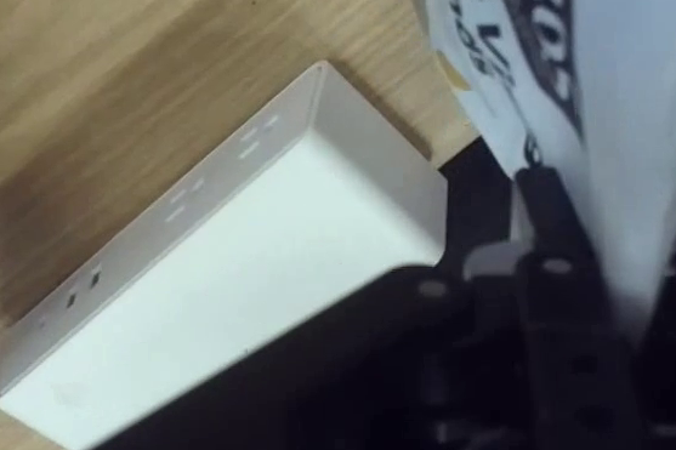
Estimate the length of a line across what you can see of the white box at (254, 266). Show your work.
Actual span ~ 18.1 cm
Opposite edges: (52, 440), (402, 139)
Span in pixels = sqrt((402 - 52)**2 + (440 - 139)**2) = 462 px
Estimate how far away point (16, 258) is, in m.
0.37
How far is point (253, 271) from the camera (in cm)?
32.4
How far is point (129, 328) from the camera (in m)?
0.33
